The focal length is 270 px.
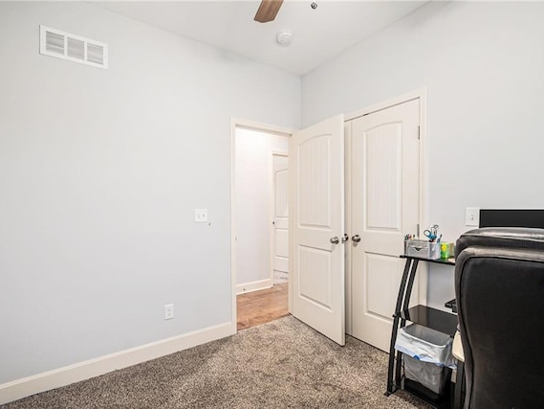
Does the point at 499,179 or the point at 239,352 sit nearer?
the point at 499,179

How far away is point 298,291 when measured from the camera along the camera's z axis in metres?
2.99

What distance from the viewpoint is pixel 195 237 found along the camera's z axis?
246 cm

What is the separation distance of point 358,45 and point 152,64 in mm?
1845

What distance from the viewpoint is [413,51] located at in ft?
7.11

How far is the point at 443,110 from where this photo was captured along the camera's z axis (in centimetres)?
200

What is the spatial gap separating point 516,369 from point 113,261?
2.29 metres

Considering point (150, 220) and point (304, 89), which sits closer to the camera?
point (150, 220)

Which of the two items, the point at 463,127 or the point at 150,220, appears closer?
the point at 463,127

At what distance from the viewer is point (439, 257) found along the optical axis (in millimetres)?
1808

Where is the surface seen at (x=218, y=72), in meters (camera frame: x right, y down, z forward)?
(-0.51, -1.25, 2.59)

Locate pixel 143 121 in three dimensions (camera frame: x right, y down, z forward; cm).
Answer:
(-105, -68, 221)

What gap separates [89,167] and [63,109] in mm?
422

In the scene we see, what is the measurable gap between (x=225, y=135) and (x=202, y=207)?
0.73 metres

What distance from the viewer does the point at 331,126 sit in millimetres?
2528

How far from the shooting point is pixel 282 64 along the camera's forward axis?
116 inches

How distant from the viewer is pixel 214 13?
214 centimetres

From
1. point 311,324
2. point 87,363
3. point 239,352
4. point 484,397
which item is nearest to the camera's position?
point 484,397

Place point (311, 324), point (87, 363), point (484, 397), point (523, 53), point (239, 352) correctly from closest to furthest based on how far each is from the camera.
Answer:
point (484, 397)
point (523, 53)
point (87, 363)
point (239, 352)
point (311, 324)

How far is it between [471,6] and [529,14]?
0.35 meters

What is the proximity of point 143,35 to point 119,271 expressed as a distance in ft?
6.27

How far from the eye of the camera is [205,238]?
98.9 inches

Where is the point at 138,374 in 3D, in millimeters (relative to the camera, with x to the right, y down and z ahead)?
(-988, 1253, 1984)
